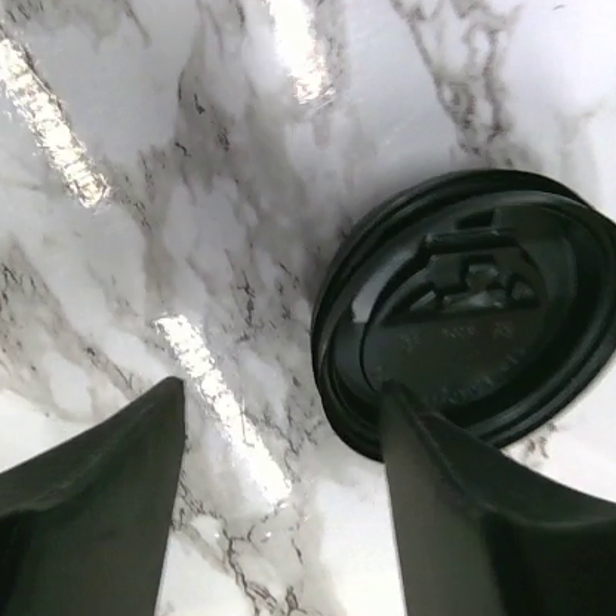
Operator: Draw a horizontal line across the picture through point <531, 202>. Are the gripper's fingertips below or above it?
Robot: below
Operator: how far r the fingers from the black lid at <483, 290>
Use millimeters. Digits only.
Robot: 62
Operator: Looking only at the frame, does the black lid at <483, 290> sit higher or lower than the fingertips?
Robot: higher
